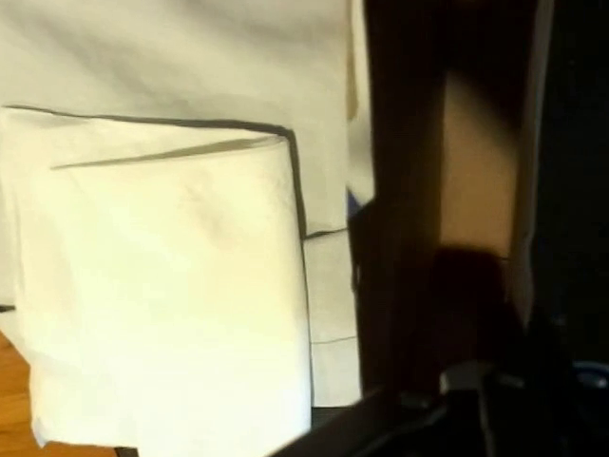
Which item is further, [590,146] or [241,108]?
[590,146]

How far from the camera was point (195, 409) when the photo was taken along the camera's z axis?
0.327 metres

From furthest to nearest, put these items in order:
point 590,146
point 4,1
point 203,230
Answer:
point 590,146 > point 203,230 > point 4,1

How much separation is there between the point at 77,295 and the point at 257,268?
0.245 feet

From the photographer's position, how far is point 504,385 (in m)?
0.120

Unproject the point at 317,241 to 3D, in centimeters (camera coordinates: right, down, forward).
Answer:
(0.6, 0.6, 30.2)

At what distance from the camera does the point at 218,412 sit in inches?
12.94

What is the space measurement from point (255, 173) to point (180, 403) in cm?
11.8

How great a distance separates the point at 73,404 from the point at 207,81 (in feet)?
0.527

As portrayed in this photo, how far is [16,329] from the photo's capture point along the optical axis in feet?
1.033

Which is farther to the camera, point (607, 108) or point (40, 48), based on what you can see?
point (607, 108)

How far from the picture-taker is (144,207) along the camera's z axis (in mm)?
283

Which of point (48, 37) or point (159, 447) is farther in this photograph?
point (159, 447)

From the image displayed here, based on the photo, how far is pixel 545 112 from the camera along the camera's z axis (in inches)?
12.17

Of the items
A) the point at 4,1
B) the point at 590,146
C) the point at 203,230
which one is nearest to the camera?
the point at 4,1

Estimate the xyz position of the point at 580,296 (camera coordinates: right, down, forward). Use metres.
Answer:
(0.146, 0.036, 0.354)

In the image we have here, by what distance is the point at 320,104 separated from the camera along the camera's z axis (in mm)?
277

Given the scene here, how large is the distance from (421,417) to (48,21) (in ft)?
0.685

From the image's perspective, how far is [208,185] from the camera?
0.915ft

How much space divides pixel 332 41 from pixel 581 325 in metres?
0.209

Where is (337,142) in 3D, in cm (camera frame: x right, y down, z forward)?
(1.4, -3.5, 28.5)

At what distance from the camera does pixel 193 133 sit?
278mm
